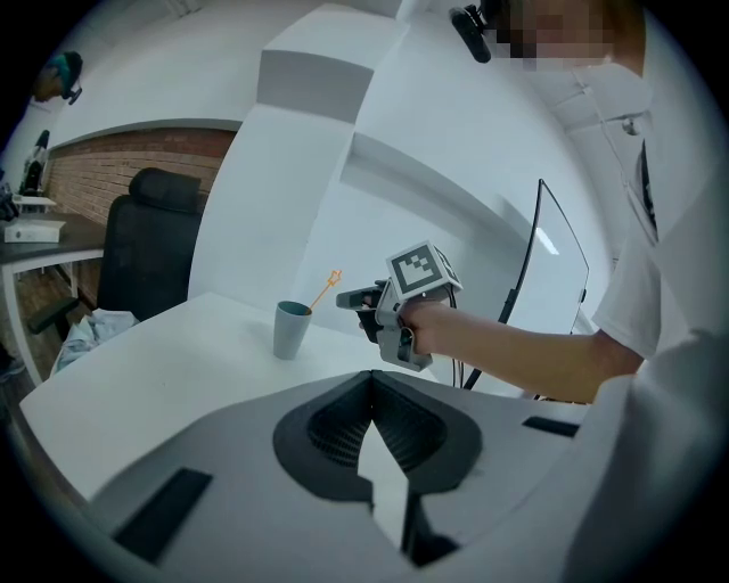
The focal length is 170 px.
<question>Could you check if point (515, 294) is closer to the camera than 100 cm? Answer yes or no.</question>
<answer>Yes.</answer>
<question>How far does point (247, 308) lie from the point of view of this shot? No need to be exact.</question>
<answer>51 cm.</answer>
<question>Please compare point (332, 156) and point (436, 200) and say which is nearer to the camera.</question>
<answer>Point (332, 156).</answer>
